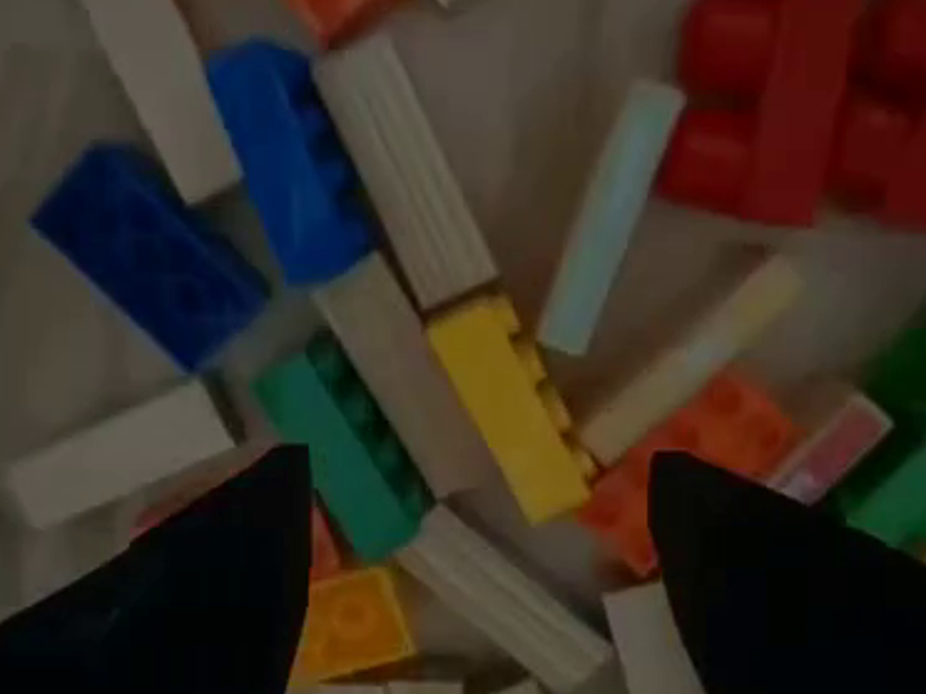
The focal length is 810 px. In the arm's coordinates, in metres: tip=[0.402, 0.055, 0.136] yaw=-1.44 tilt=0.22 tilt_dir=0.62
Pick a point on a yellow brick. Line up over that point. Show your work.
Yellow brick: at (494, 366)
Spot straight below the gripper: (492, 349)
Offset right in the picture ~ 0.000 m
Offset up in the picture ~ -0.004 m
Picture right, in the arm's axes = (cos(yaw), sin(yaw)) = (cos(-1.44), sin(-1.44)) = (0.130, -0.991)
Picture up, in the arm's axes = (-sin(yaw), cos(yaw)) = (0.991, 0.130)
Move = offset right * picture right + offset up * picture up = 0.000 * (0.130, -0.991) + (-0.004) * (0.991, 0.130) = (-0.004, -0.001) m
New position = tip + move = (0.402, 0.055) + (-0.004, -0.001) = (0.398, 0.054) m
Distance to move = sqrt((-0.004)**2 + (-0.001)**2) = 0.004 m
Lined up before the move (within 0.02 m)? 0.004 < 0.02, so yes
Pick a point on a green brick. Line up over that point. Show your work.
Green brick: at (317, 401)
Spot straight below the gripper: (492, 349)
Offset right in the picture ~ -0.048 m
Offset up in the picture ~ -0.017 m
Picture right, in the arm's axes = (cos(yaw), sin(yaw)) = (cos(-1.44), sin(-1.44)) = (0.130, -0.991)
Picture up, in the arm's axes = (-sin(yaw), cos(yaw)) = (0.991, 0.130)
Move = offset right * picture right + offset up * picture up = -0.048 * (0.130, -0.991) + (-0.017) * (0.991, 0.130) = (-0.023, 0.045) m
New position = tip + move = (0.402, 0.055) + (-0.023, 0.045) = (0.379, 0.100) m
Distance to move = sqrt((-0.023)**2 + 0.045**2) = 0.051 m
Lined up before the move (within 0.02 m)? 0.051 >= 0.02, so no
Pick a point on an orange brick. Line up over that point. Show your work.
Orange brick: at (354, 640)
Spot straight below the gripper: (492, 349)
Offset right in the picture ~ -0.039 m
Offset up in the picture ~ -0.091 m
Picture right, in the arm's axes = (cos(yaw), sin(yaw)) = (cos(-1.44), sin(-1.44)) = (0.130, -0.991)
Picture up, in the arm's axes = (-sin(yaw), cos(yaw)) = (0.991, 0.130)
Move = offset right * picture right + offset up * picture up = -0.039 * (0.130, -0.991) + (-0.091) * (0.991, 0.130) = (-0.095, 0.027) m
New position = tip + move = (0.402, 0.055) + (-0.095, 0.027) = (0.307, 0.082) m
Distance to move = sqrt((-0.095)**2 + 0.027**2) = 0.099 m
Lined up before the move (within 0.02 m)? 0.099 >= 0.02, so no
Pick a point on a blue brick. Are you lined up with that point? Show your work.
Blue brick: at (173, 274)
Spot straight below the gripper: (492, 349)
Offset right in the picture ~ -0.091 m
Offset up in the picture ~ 0.018 m
Picture right, in the arm's axes = (cos(yaw), sin(yaw)) = (cos(-1.44), sin(-1.44)) = (0.130, -0.991)
Picture up, in the arm's axes = (-sin(yaw), cos(yaw)) = (0.991, 0.130)
Move = offset right * picture right + offset up * picture up = -0.091 * (0.130, -0.991) + 0.018 * (0.991, 0.130) = (0.006, 0.093) m
New position = tip + move = (0.402, 0.055) + (0.006, 0.093) = (0.408, 0.148) m
Distance to move = sqrt(0.006**2 + 0.093**2) = 0.093 m
Lined up (within 0.02 m)? 0.093 >= 0.02, so no
